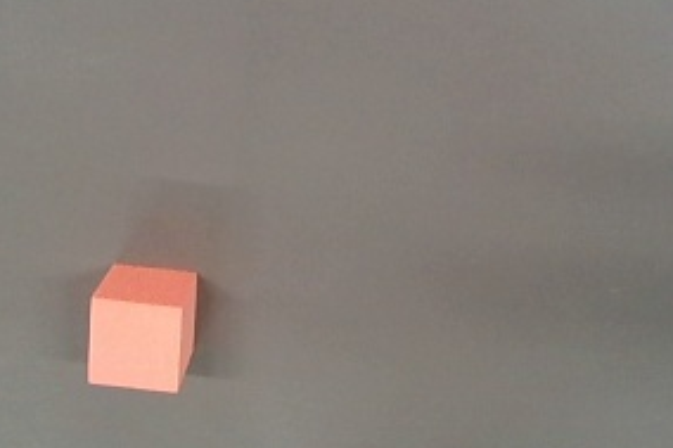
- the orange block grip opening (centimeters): 6.6
